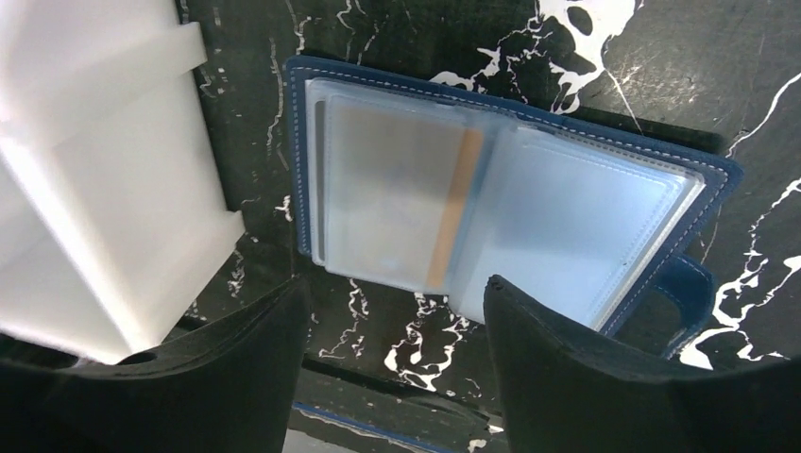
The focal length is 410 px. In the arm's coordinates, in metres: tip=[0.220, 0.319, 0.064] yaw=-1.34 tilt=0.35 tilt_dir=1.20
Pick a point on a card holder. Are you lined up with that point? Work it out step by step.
Card holder: at (460, 188)
Going straight down, the gripper lands at: (418, 227)
Offset right in the image ≈ 0.016 m
Offset up in the image ≈ 0.023 m
Image right, in the arm's axes = (cos(yaw), sin(yaw)) = (cos(-1.34), sin(-1.34)) = (0.229, -0.973)
Image up, in the arm's axes = (-sin(yaw), cos(yaw)) = (0.973, 0.229)
Move = offset right × image right + offset up × image up = 0.016 × (0.229, -0.973) + 0.023 × (0.973, 0.229) = (0.026, -0.010) m
Goal = tip + move = (0.220, 0.319) + (0.026, -0.010) = (0.246, 0.309) m
Distance to move = √(0.026² + (-0.010)²) = 0.028 m
Lined up (within 0.02 m)? 0.028 ≥ 0.02, so no
